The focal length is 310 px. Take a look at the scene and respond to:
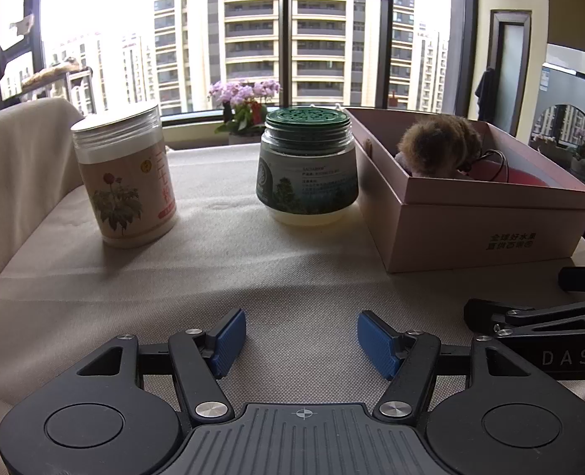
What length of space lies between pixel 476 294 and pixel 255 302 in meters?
0.15

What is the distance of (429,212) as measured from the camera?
0.18m

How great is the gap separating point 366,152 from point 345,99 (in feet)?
6.89

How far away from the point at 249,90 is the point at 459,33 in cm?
165.2

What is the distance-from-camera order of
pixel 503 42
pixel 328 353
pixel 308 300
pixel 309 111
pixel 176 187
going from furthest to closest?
pixel 503 42
pixel 176 187
pixel 309 111
pixel 308 300
pixel 328 353

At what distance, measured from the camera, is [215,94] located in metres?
1.67

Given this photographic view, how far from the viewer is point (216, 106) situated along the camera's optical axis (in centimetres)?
207.0

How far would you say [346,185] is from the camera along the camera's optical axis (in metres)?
0.23

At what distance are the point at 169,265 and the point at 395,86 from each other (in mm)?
2288

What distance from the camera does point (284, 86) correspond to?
1992 mm

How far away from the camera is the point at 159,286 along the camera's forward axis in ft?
0.63

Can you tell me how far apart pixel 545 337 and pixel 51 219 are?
0.42 meters

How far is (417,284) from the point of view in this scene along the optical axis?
0.20 meters

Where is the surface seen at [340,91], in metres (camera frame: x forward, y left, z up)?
(2.055, -0.337, 1.051)

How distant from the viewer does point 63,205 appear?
298 millimetres

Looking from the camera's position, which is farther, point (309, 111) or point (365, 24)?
point (365, 24)

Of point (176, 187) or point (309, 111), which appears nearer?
point (309, 111)

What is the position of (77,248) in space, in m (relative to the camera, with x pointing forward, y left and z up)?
(0.228, 0.189, -0.009)

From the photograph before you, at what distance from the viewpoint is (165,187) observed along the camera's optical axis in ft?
0.77

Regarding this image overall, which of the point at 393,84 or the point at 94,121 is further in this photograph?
the point at 393,84

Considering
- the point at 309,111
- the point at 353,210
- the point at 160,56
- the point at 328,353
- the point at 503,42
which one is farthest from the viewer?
the point at 160,56

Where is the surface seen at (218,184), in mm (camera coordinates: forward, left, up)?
(316, 77, 55)

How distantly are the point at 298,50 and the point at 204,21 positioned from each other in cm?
69.2
